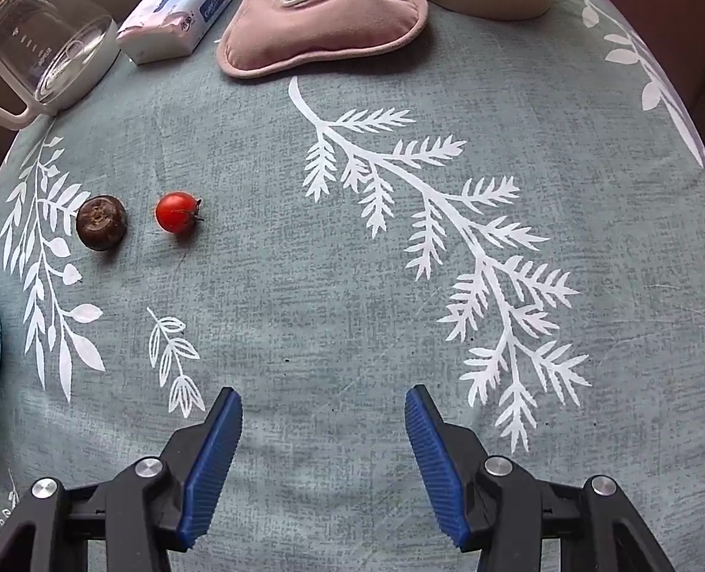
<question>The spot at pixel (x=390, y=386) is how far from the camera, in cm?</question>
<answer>17.5 cm</answer>
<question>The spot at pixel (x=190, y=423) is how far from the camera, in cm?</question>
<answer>19.3 cm</answer>
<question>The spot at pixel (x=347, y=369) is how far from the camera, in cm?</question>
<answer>18.3 cm</answer>
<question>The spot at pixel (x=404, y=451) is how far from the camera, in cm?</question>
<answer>16.5 cm</answer>
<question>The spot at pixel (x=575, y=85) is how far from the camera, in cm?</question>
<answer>19.7 cm</answer>
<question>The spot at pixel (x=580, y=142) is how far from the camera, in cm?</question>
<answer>18.8 cm</answer>
